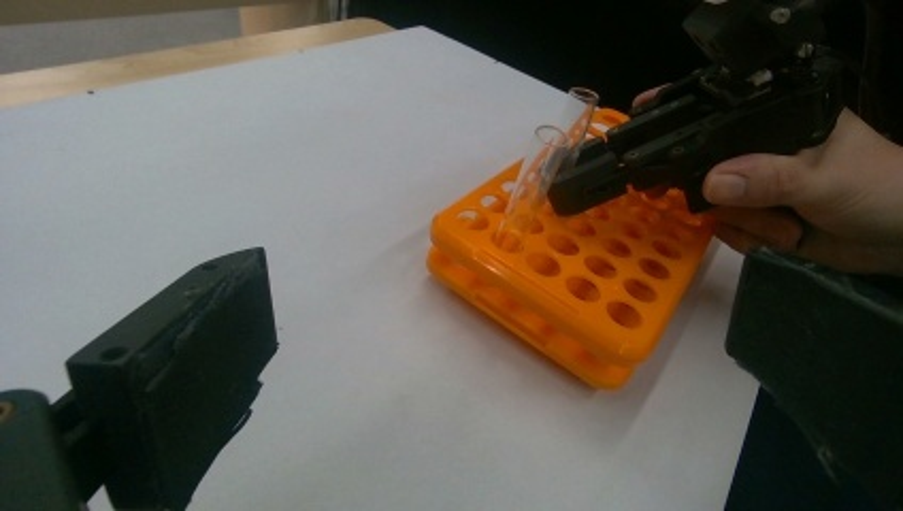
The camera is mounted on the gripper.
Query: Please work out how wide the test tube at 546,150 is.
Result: 16 millimeters
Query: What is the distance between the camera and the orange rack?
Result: 233 millimeters
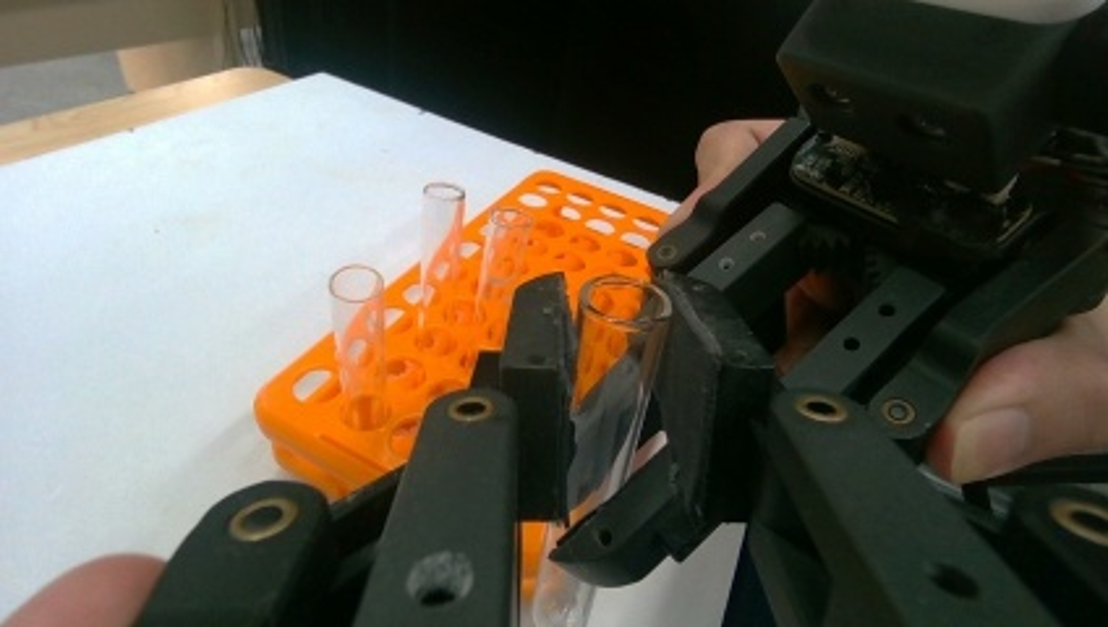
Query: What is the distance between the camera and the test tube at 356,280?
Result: 162 millimeters
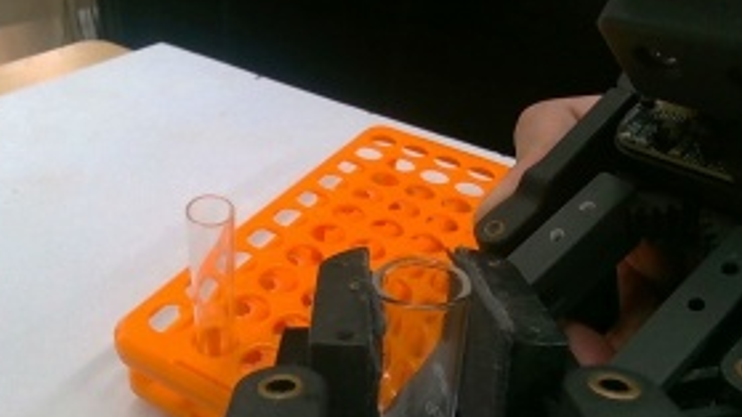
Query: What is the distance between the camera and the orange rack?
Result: 321 millimeters
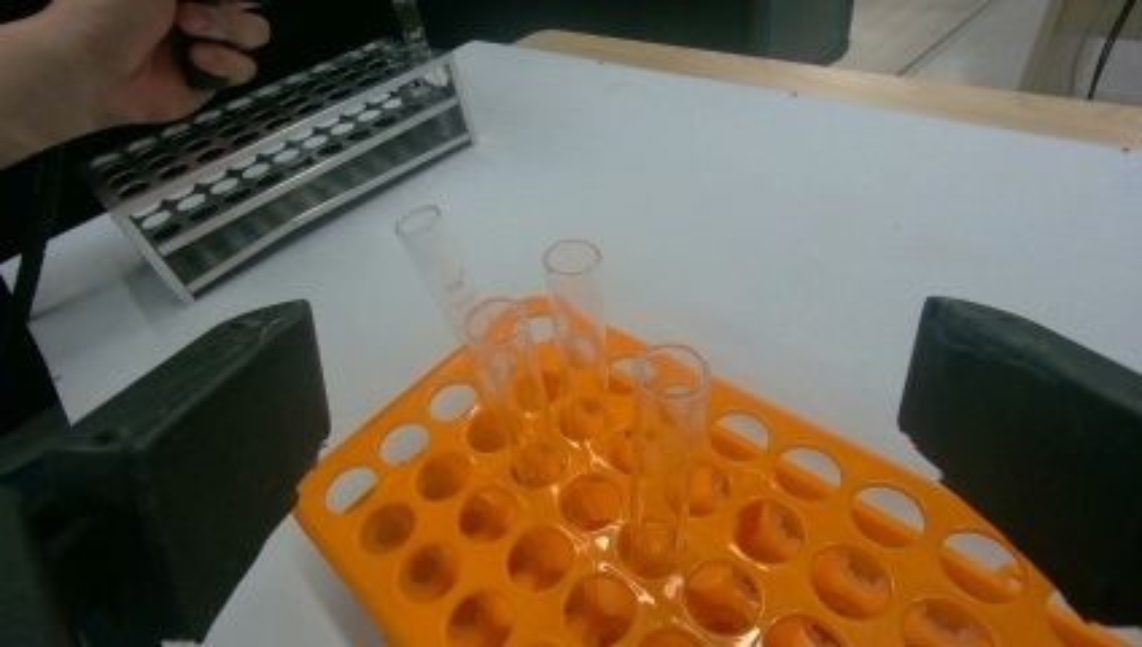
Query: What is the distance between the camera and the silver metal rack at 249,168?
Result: 396 millimeters
